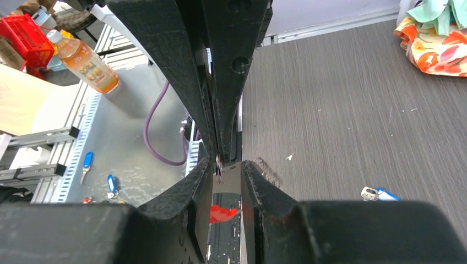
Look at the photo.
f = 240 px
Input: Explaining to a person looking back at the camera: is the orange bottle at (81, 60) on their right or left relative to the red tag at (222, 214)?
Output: Right
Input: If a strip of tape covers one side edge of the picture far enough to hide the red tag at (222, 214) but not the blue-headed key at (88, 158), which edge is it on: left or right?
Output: Right
